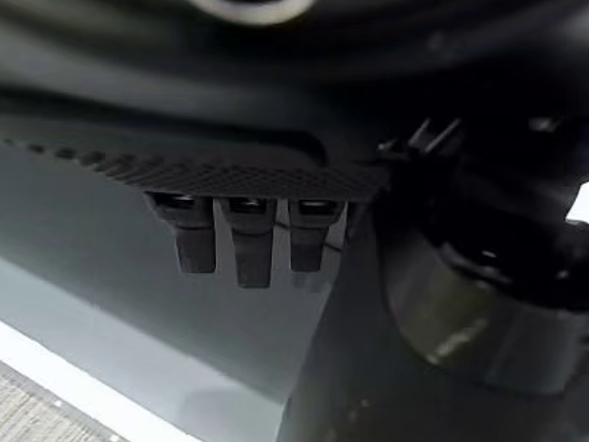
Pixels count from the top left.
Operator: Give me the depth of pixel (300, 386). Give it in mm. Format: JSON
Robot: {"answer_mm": 79}
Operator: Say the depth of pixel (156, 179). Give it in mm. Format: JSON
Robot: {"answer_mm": 77}
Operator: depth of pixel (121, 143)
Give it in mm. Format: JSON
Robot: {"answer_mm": 64}
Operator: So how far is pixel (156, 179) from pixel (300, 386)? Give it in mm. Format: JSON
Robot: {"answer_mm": 45}
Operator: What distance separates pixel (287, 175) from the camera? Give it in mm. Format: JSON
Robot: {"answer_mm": 72}
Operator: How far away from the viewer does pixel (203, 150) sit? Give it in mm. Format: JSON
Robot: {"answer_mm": 66}
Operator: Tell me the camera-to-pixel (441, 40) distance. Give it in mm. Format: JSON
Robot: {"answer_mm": 51}
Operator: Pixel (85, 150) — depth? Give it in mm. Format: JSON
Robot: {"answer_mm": 66}
